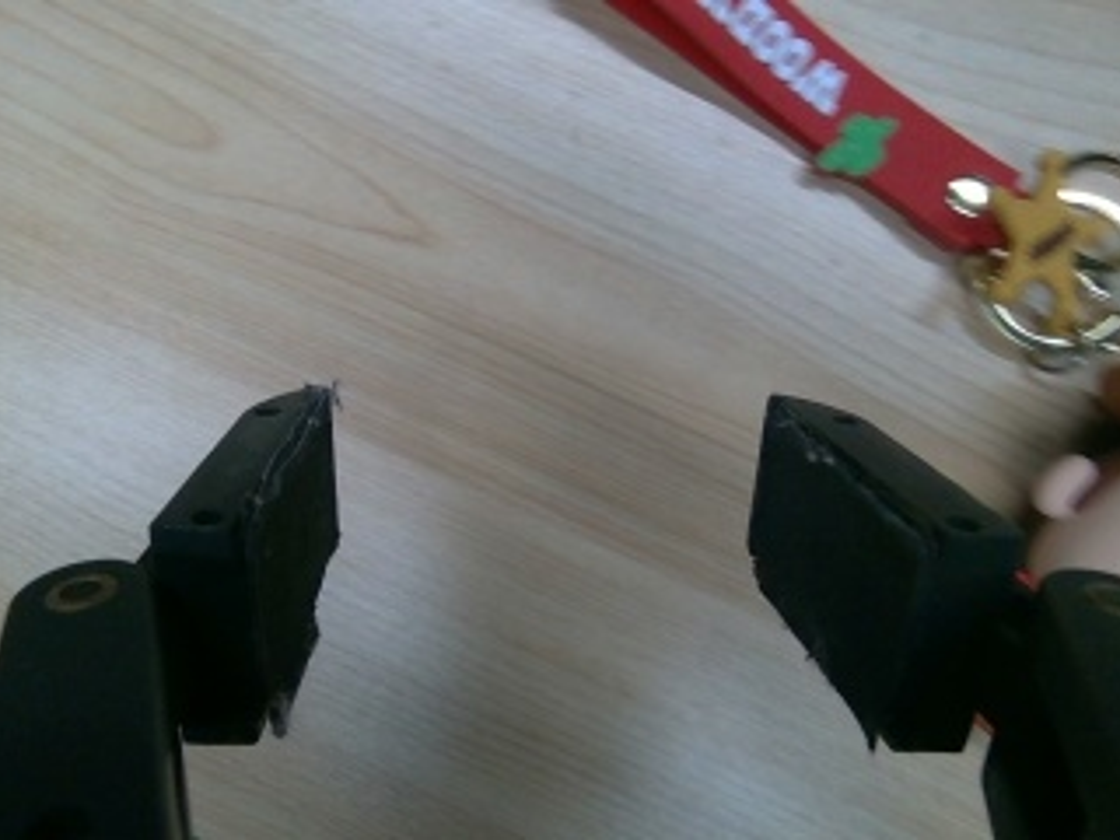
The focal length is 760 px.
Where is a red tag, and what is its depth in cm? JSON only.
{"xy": [757, 47], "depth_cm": 14.0}
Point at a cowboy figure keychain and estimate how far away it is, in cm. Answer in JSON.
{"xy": [1058, 250], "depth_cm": 13.7}
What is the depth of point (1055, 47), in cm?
14.3
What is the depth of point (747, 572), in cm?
15.0
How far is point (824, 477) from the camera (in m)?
0.084
